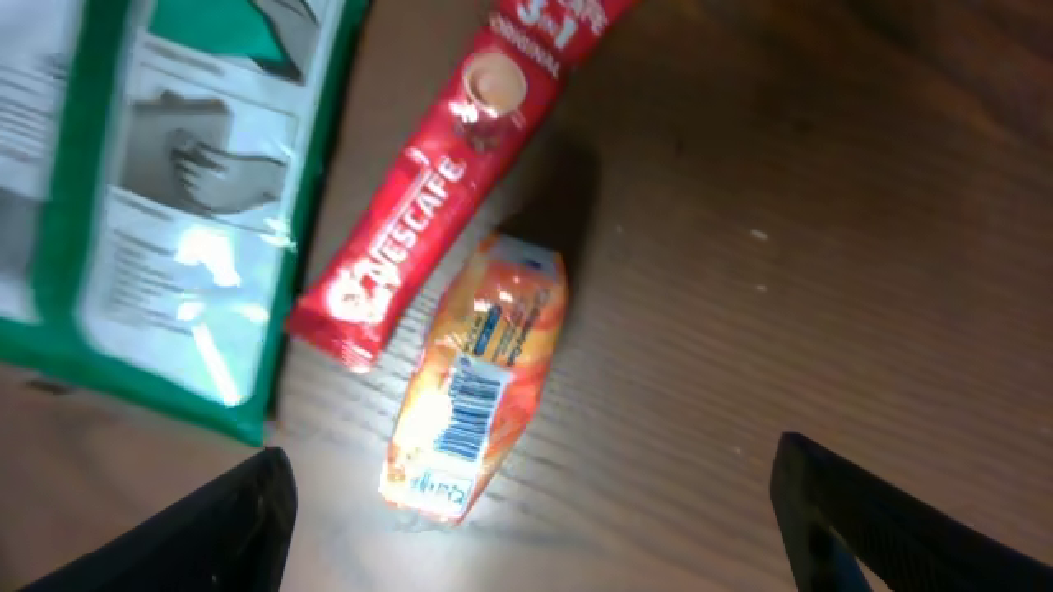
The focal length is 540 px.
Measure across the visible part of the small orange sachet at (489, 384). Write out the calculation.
Real span ≈ 3.5 cm
Opposite edges: (421, 357), (538, 403)
Span in pixels = √((538 − 421)² + (403 − 357)²) = 126 px
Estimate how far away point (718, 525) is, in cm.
19.5
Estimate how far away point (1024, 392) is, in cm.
17.6
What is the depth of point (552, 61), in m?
0.16
